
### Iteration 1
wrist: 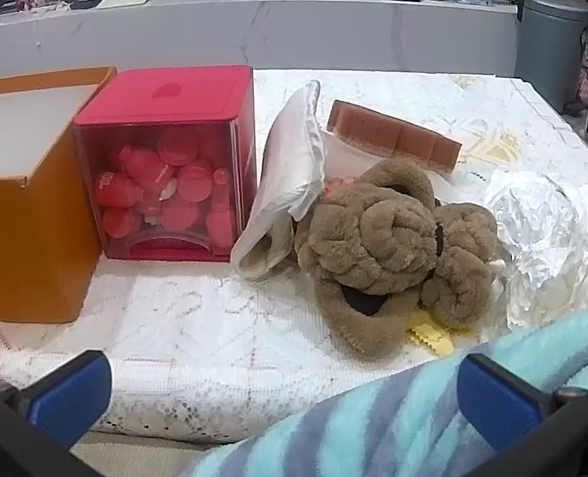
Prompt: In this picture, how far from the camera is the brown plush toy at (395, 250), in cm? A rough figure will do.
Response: 31 centimeters

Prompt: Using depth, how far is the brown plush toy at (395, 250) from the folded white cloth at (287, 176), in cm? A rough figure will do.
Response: 8 centimeters

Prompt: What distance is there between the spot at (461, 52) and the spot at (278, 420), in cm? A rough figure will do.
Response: 177 centimeters


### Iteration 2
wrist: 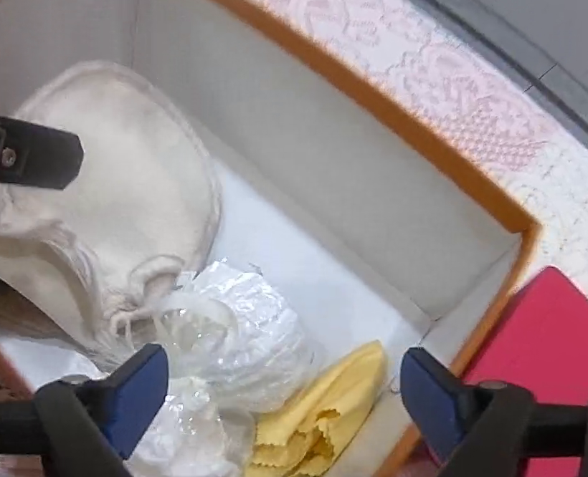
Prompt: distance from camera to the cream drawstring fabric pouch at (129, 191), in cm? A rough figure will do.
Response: 27 centimeters

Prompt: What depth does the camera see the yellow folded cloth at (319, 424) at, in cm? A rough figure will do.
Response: 23 centimeters


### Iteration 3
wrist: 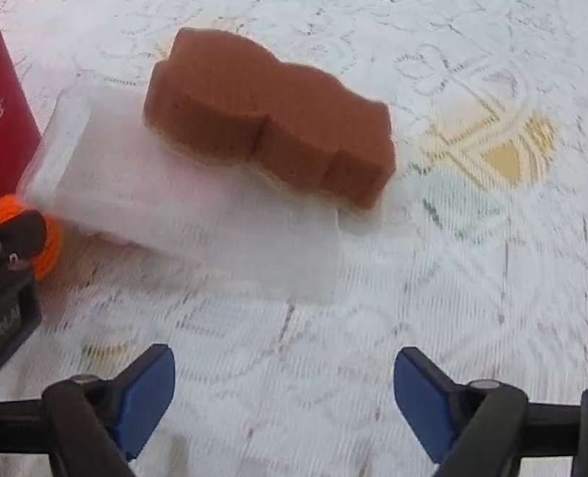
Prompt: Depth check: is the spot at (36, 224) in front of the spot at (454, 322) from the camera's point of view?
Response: Yes

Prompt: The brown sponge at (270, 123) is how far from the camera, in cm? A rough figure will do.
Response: 23 centimeters


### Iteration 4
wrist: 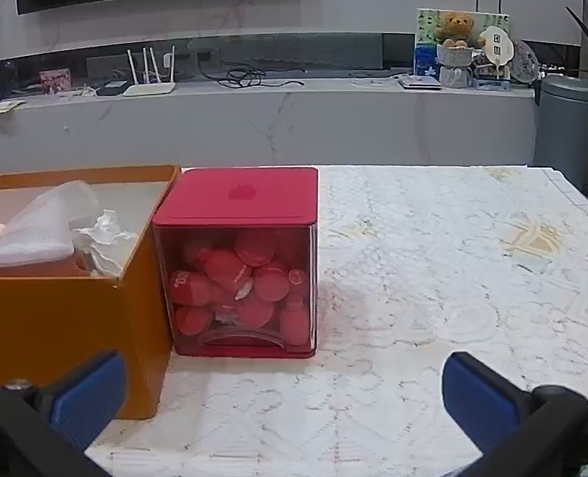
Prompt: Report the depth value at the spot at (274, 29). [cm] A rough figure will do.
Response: 196 centimeters

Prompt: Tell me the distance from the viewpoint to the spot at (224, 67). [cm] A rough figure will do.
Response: 204 centimeters


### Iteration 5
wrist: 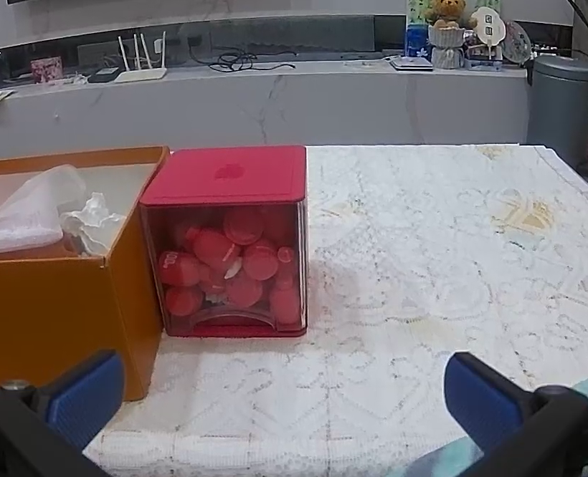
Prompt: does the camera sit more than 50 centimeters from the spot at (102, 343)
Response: No

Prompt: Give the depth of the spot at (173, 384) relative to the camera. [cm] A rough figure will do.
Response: 37 centimeters

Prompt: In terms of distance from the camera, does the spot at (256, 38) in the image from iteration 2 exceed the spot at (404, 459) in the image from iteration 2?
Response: Yes

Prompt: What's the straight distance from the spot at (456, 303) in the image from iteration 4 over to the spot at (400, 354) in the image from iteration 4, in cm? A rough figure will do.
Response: 9 centimeters

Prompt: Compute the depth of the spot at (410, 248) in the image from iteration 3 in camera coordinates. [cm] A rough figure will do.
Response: 26 centimeters

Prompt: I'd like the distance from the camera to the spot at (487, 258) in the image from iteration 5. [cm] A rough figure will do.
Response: 50 centimeters

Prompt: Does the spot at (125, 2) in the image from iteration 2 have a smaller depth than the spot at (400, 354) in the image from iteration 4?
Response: Yes

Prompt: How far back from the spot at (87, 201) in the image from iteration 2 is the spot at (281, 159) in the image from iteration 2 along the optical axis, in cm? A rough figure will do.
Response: 8 centimeters

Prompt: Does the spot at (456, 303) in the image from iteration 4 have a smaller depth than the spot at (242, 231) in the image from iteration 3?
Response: No

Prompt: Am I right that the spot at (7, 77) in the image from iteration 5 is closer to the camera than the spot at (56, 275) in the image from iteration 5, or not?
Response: No

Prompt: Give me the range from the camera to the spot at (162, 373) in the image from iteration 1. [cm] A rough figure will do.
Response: 31 centimeters

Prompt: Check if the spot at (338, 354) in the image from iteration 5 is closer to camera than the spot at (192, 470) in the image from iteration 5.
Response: No

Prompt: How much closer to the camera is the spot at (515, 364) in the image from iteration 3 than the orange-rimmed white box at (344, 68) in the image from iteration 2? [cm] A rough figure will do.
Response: 4 centimeters

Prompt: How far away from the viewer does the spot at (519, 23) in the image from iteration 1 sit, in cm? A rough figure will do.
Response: 165 centimeters

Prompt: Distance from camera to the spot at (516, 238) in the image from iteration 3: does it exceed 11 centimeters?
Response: Yes

